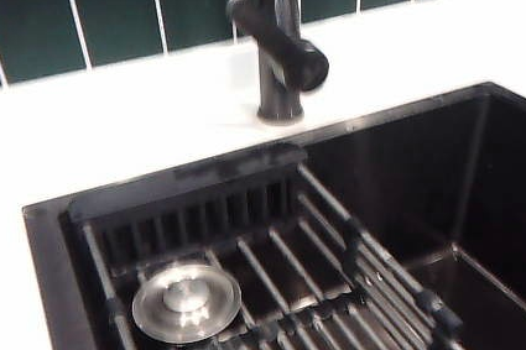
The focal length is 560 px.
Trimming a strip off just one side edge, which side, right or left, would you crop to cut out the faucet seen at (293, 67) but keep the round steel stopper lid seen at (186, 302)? right
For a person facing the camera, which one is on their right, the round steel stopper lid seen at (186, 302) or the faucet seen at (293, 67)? the round steel stopper lid
